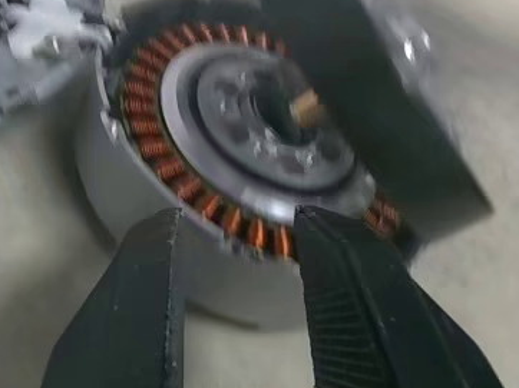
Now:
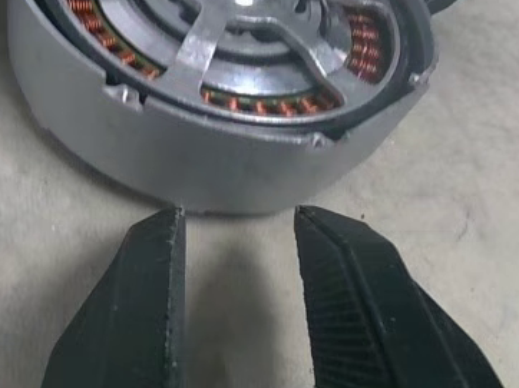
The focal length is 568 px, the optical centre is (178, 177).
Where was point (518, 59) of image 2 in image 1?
[495, 174]
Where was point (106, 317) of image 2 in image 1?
on the gripper
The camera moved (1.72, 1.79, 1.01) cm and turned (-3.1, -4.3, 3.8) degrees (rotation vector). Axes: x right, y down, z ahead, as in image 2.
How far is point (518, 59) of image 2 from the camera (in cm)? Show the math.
In image 1: (495, 174)
Lens distortion: small
Corrected for the turn = (495, 174) rotated by (3.1, 4.3, -3.8) degrees = (552, 119)
Disparity in y = 119 - 59 = 60 px
Pixels from centre = 119 - 177 = -58 px
Depth = (focal length * move down - pixels from centre * move ahead) / disparity = (568 * 1.79 - (-58) * 1.01) / 60 = (1016.72 - (-58.58)) / 60 = 1075.3 / 60 = 17.9 cm
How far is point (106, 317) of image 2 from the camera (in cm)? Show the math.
In image 1: it moves with the camera, so can't triangulate
Depth by eye: about 7.0 cm
